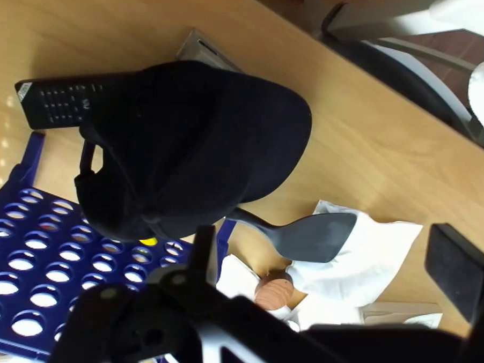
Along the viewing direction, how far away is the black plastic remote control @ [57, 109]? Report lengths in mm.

Roughly 451 mm from the viewpoint.

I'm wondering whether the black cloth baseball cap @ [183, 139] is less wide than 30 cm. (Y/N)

Y

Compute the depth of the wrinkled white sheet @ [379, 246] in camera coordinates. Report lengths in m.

It's 0.569 m away.

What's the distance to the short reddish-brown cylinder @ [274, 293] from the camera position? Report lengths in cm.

Roughly 58.2 cm.

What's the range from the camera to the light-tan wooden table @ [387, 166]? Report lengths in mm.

Close to 511 mm.

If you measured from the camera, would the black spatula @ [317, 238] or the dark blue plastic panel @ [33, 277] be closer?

The closer one is the dark blue plastic panel.

